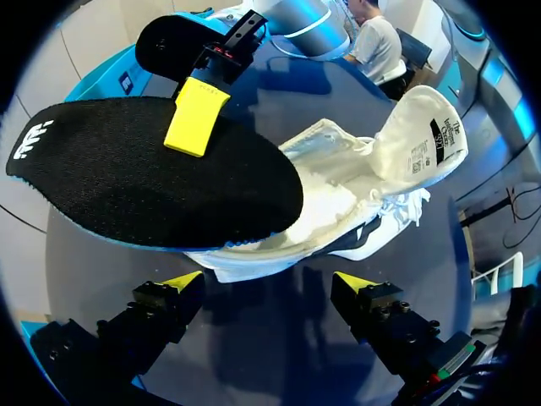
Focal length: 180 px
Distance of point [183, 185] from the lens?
0.07 meters
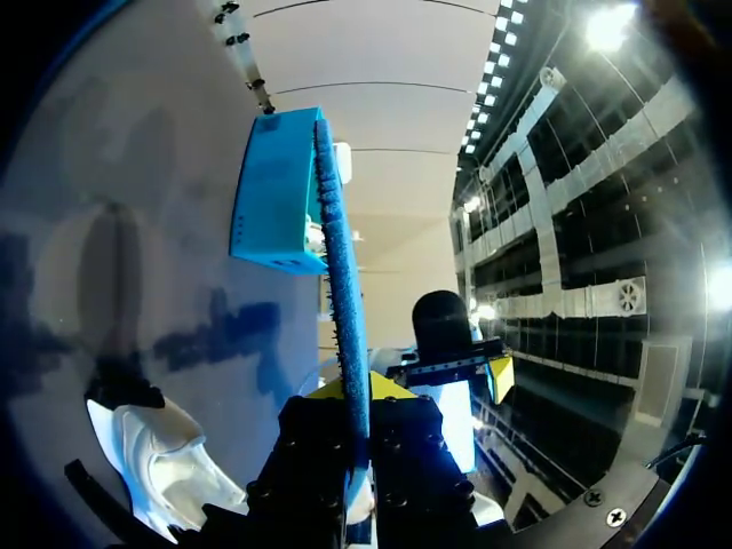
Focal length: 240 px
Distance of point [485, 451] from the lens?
4.64 meters
